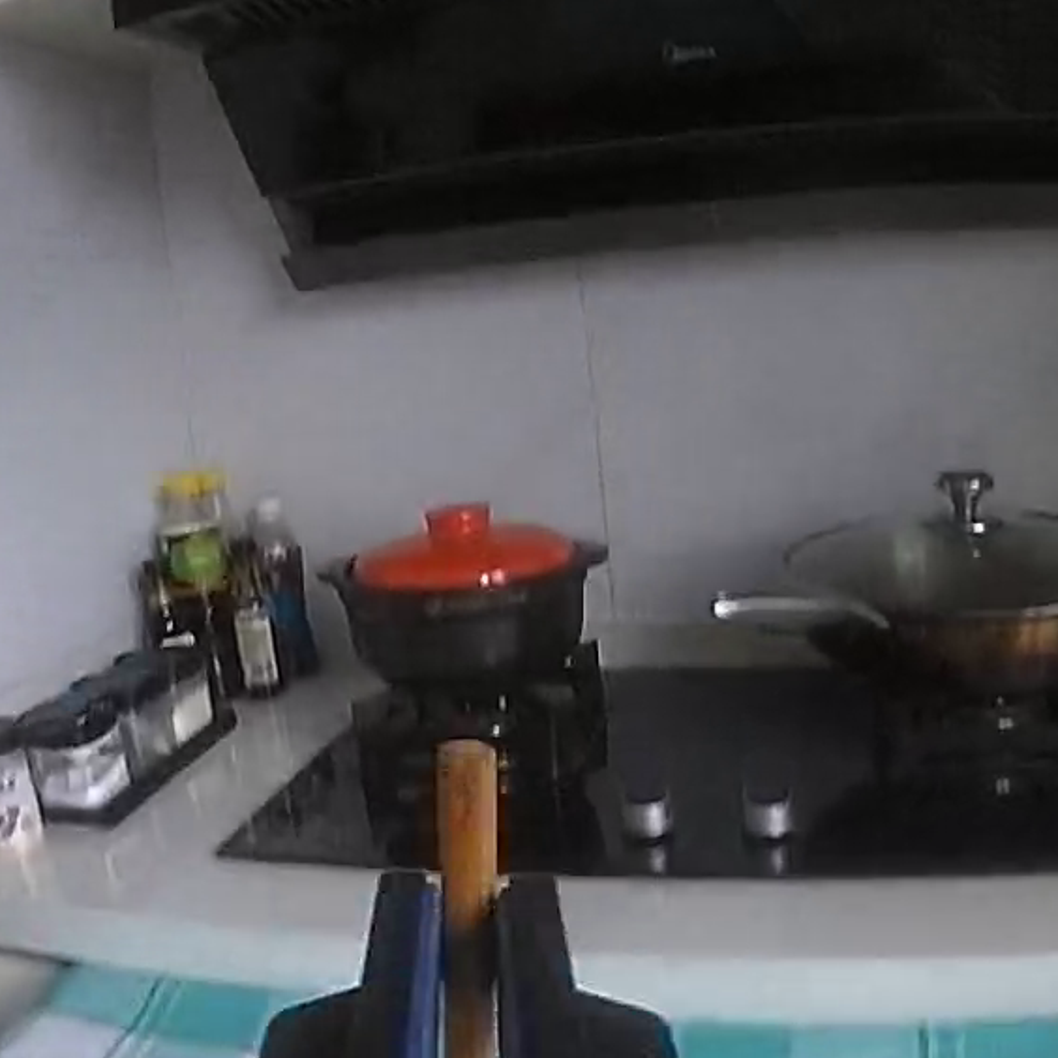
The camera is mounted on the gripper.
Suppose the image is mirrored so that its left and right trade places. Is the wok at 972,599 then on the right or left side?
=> left
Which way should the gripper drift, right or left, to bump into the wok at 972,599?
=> right
